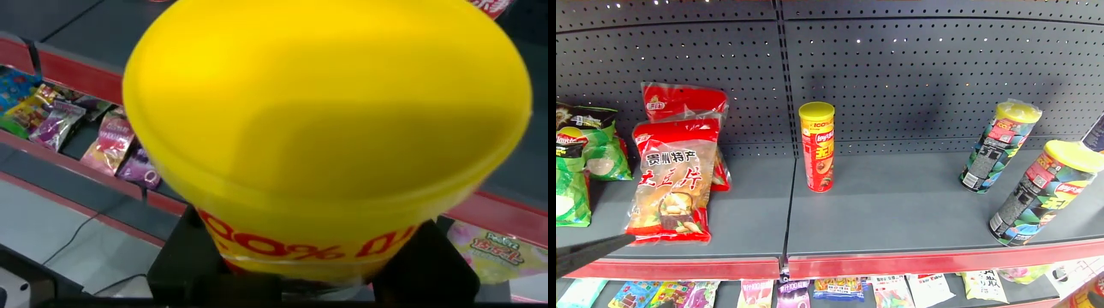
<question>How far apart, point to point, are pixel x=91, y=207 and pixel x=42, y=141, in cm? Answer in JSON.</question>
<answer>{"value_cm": 41.0}</answer>
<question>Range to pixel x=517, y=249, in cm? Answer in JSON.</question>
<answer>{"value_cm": 50.9}</answer>
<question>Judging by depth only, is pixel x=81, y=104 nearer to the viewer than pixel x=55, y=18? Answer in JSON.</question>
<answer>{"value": false}</answer>
